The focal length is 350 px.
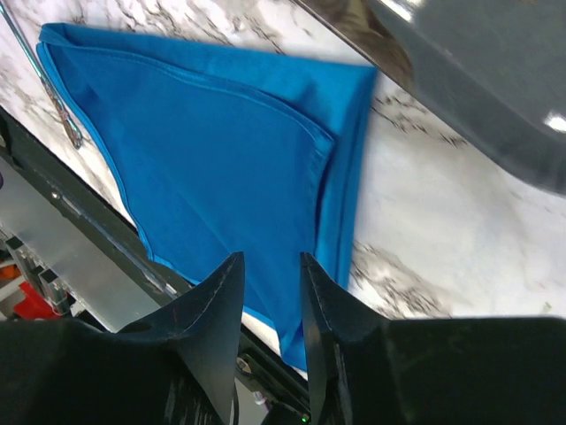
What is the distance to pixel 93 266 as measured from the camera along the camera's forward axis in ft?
1.868

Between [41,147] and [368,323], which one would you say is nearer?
[368,323]

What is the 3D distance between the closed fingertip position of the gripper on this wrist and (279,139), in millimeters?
70

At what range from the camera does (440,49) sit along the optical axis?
0.122 meters

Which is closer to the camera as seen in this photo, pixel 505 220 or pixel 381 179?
pixel 505 220

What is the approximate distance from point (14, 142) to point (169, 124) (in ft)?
1.165

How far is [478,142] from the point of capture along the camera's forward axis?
117mm

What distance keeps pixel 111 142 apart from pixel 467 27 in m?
0.277

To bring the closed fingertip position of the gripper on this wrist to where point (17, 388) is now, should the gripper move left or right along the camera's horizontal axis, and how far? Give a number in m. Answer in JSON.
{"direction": "left", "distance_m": 0.017}

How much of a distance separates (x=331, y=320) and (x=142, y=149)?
0.235 m

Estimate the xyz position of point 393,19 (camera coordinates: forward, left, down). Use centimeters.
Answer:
(12.4, -3.9, -7.0)

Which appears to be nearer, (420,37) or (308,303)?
(308,303)

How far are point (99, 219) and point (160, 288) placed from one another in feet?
0.380

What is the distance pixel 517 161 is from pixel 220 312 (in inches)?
4.24

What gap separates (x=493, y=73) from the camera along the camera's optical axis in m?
0.118

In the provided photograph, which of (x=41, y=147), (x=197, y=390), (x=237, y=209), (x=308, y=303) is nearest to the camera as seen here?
(x=197, y=390)

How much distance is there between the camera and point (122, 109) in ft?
0.795

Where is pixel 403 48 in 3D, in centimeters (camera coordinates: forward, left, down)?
(12.2, -4.2, -5.9)

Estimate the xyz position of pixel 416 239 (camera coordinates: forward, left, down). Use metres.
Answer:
(0.181, -0.069, 0.013)

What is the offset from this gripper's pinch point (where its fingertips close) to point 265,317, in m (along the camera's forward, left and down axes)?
(0.172, 0.012, 0.076)

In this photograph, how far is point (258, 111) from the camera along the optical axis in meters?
0.181

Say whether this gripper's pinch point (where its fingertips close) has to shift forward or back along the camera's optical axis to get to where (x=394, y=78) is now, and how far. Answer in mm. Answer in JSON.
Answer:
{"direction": "back", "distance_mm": 28}

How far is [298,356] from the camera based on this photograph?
11.24 inches

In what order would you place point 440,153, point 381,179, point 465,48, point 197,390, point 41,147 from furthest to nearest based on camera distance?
point 41,147
point 381,179
point 440,153
point 465,48
point 197,390

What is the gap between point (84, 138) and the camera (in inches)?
12.93

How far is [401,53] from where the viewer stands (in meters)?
0.122

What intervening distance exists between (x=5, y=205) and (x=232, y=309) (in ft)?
2.595
